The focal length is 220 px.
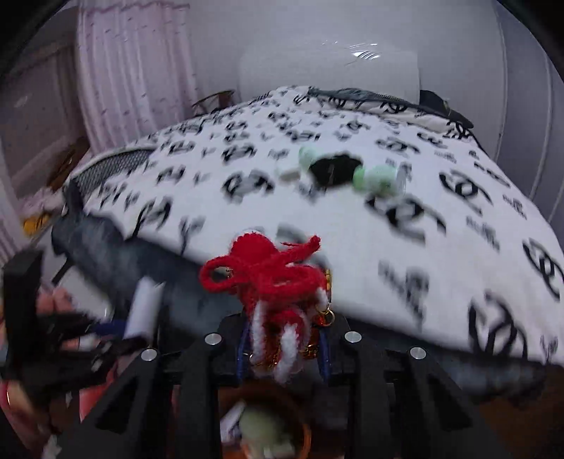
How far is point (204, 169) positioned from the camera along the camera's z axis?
48.4cm

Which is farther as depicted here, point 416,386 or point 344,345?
point 344,345

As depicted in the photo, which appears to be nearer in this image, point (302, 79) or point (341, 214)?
point (341, 214)

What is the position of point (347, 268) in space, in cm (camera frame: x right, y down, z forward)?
(6.4, 2.4, 21.4)

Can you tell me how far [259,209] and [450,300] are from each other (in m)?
0.274

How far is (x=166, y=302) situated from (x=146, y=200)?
0.281 m

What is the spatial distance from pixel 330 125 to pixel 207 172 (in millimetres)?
421

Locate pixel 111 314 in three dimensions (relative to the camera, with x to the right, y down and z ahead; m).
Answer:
(-0.461, 0.183, 0.418)

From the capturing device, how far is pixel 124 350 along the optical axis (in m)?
0.138

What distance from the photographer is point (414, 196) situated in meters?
0.287

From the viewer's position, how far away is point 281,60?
5.120ft

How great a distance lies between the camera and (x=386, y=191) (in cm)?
29.0

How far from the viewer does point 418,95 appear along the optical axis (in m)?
1.320

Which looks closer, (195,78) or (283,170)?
(283,170)

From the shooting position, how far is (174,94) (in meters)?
1.619

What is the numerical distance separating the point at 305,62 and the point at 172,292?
222.7cm

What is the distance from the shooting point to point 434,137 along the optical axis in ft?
1.586
